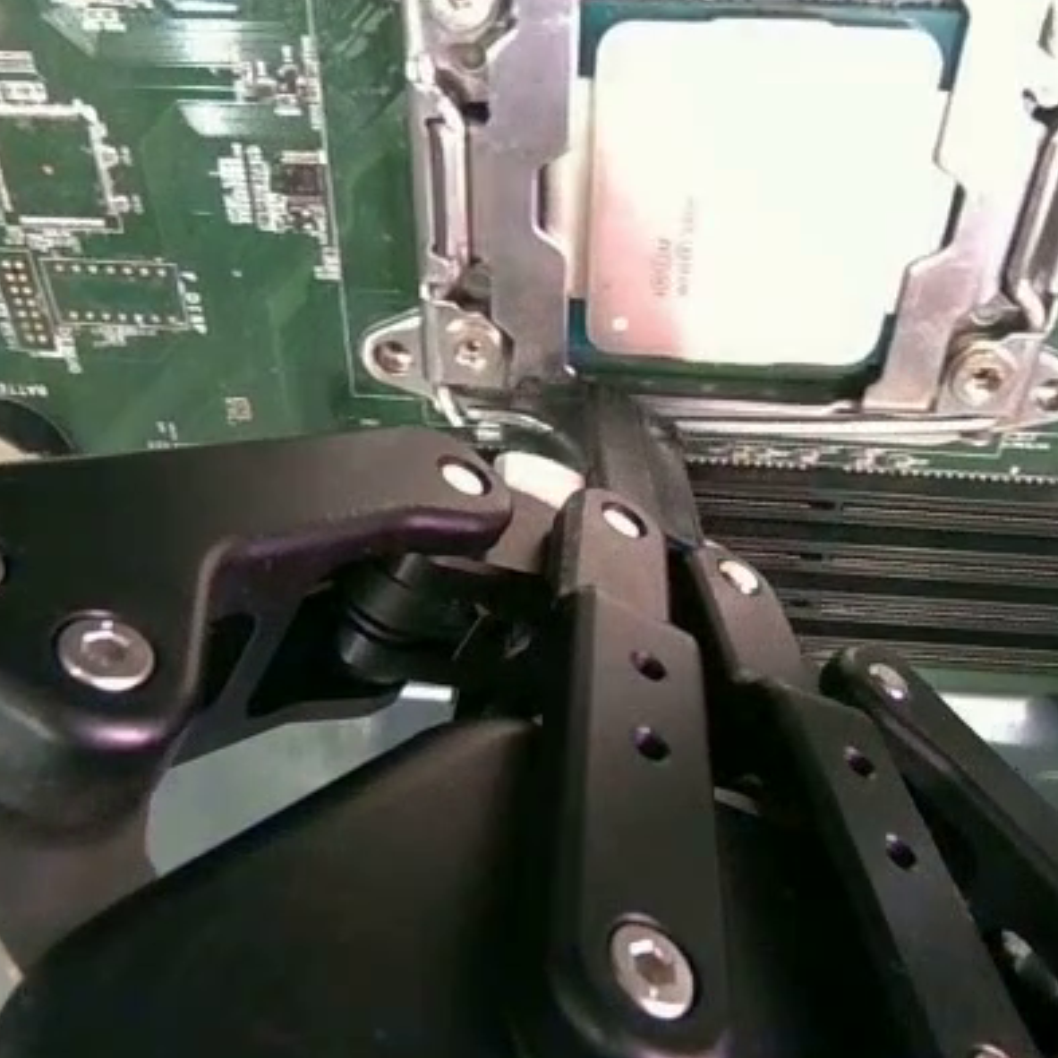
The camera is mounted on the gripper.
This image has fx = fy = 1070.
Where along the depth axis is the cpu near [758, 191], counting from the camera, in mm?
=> about 129 mm
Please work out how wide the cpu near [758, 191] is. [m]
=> about 0.044 m
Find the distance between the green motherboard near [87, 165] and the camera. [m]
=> about 0.143 m
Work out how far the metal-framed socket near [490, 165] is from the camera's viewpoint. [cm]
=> about 13.1 cm
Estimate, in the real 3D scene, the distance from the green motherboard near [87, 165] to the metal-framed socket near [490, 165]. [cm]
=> about 5.7 cm
